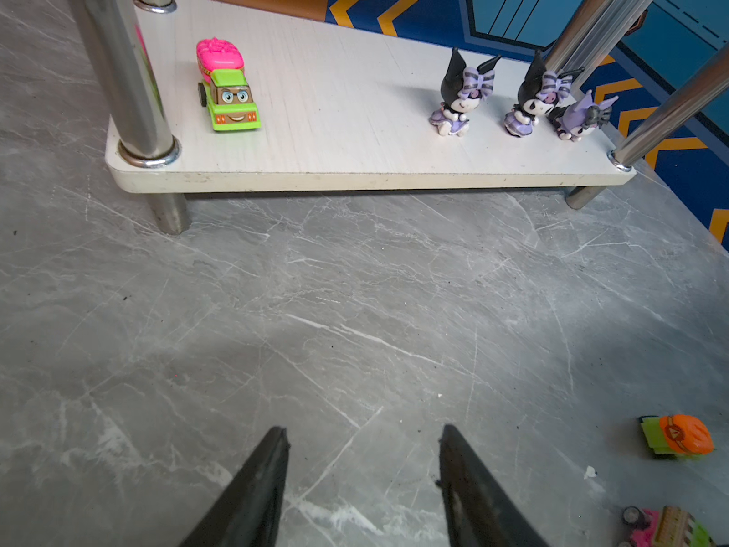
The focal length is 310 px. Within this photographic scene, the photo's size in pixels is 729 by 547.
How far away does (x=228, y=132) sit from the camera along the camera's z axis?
0.20 meters

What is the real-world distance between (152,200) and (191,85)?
0.08 m

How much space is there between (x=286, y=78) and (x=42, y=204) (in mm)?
193

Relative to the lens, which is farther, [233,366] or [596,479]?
[596,479]

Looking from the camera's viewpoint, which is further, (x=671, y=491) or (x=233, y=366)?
(x=671, y=491)

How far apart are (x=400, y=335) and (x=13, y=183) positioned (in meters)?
0.29

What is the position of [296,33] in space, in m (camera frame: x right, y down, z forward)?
(-0.063, -0.210, 0.284)

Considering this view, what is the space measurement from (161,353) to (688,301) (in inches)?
21.89

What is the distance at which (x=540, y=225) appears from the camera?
36.3 centimetres

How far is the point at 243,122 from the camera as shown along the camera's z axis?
0.636 ft

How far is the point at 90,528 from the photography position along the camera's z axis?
14.7cm

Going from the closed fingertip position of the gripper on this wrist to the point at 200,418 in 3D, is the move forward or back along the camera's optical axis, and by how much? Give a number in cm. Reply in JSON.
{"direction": "forward", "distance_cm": 8.3}

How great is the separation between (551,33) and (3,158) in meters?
0.86

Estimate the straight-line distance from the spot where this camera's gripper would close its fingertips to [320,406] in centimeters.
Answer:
11.3

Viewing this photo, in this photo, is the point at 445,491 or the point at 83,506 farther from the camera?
the point at 83,506

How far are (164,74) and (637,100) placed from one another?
83.1 cm

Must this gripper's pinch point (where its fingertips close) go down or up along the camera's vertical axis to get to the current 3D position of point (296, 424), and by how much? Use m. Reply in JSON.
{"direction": "down", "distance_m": 0.039}

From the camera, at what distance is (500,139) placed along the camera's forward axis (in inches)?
11.76

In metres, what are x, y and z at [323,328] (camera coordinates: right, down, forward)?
(-0.030, 0.038, 0.226)

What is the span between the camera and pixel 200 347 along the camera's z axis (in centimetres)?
19.7

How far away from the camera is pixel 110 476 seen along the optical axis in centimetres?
15.7

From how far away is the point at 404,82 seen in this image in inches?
11.73

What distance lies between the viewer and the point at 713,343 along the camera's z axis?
351mm

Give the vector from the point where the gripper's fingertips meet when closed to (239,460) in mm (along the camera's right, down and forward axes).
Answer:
(-71, 50, 79)

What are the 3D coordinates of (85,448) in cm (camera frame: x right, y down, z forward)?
(-14.4, 8.4, 15.9)

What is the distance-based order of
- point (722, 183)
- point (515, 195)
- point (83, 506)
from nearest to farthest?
point (83, 506) < point (515, 195) < point (722, 183)

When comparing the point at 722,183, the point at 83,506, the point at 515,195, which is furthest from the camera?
the point at 722,183
